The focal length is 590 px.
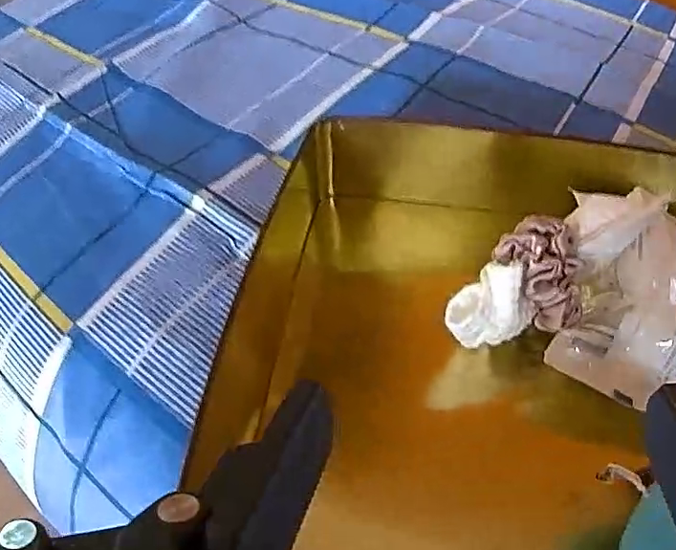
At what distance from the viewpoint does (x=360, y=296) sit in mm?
273

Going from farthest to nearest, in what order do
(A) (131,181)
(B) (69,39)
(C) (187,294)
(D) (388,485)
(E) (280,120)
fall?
(B) (69,39)
(E) (280,120)
(A) (131,181)
(C) (187,294)
(D) (388,485)

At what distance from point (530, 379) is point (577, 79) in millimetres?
241

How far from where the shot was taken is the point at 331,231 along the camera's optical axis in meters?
0.297

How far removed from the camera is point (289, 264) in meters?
0.262

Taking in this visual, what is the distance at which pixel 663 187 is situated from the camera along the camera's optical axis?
10.43 inches

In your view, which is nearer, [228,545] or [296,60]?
[228,545]

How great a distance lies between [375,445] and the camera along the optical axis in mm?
228

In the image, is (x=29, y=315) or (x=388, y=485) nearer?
(x=388, y=485)

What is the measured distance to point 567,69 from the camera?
1.251 ft

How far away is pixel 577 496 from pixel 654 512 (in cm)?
6.1

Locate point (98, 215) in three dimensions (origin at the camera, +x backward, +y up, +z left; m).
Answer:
(-0.312, 0.030, 0.137)

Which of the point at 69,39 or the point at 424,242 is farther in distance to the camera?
the point at 69,39

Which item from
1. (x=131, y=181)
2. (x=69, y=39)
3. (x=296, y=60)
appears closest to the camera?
(x=131, y=181)

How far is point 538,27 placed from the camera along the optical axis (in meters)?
0.421

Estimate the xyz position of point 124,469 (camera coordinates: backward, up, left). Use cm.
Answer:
(-23.5, -8.3, 9.6)

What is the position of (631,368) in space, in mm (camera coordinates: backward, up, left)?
(-206, -38, -112)

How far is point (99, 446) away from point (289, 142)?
200 millimetres

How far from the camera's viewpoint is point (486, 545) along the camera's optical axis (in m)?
0.199

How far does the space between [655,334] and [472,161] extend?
0.123 m

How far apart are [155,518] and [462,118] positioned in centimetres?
32.1

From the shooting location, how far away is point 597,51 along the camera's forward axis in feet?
1.302

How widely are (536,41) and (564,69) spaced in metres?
0.042
